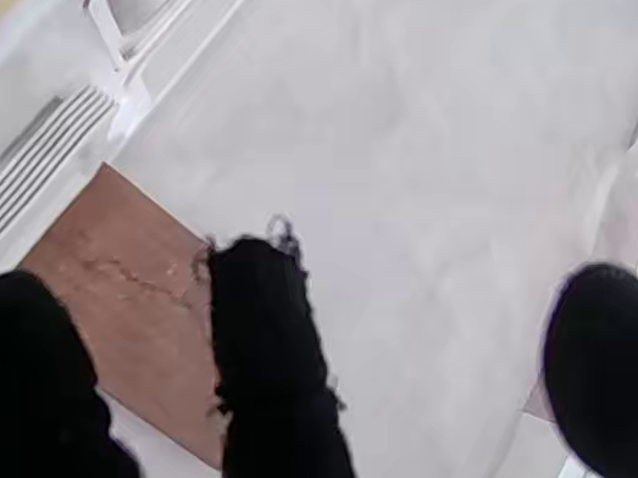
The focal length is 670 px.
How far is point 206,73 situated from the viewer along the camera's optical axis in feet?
2.237

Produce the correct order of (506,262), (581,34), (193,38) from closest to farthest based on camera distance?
(193,38) < (506,262) < (581,34)

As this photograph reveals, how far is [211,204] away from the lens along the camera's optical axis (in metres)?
0.650

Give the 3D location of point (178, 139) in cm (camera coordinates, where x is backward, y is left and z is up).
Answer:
(-64.9, 14.0, 9.8)

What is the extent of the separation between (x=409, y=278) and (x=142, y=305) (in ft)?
0.983

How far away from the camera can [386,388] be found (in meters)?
0.697

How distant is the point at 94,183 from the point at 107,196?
1.7 centimetres

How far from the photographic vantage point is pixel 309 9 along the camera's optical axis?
0.762 m

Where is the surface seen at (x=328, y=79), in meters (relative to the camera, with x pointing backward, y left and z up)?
(-0.754, -0.006, 0.173)

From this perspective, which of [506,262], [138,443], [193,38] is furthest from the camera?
[506,262]

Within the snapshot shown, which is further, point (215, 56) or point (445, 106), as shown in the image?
point (445, 106)

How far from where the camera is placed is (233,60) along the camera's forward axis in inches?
27.59

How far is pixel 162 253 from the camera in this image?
605mm

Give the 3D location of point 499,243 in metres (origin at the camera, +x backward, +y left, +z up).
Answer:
(-0.814, -0.200, -0.007)

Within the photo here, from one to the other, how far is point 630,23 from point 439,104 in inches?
14.56

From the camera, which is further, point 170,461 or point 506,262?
point 506,262

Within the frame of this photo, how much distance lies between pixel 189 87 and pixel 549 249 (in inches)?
18.39

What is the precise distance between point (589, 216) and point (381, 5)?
1.197ft

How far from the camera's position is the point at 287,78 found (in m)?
0.728

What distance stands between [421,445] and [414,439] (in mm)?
11

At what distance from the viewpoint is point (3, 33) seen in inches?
22.04

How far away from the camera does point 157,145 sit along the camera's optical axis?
63.6 cm

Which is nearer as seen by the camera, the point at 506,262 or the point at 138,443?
the point at 138,443
